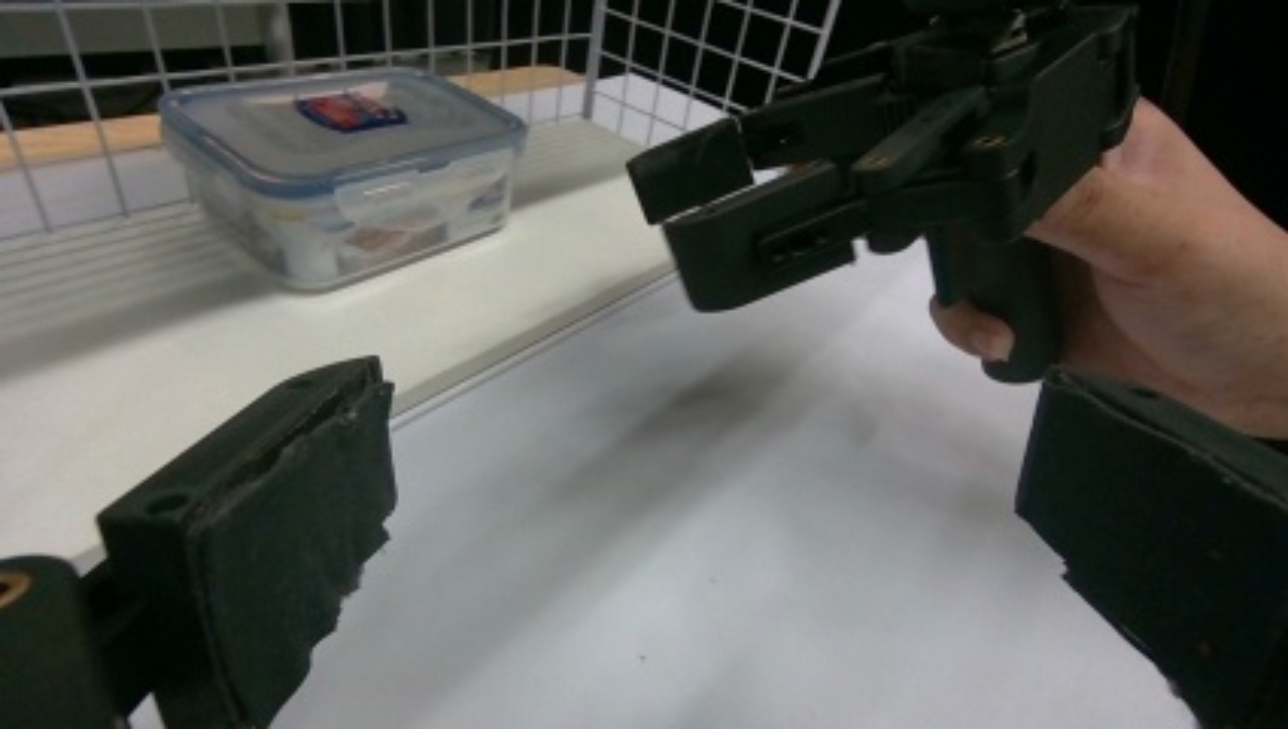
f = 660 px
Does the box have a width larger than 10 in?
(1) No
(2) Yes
(1) No
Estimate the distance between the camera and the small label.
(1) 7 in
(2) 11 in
(2) 11 in
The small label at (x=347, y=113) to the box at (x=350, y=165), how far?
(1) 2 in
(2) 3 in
(1) 2 in
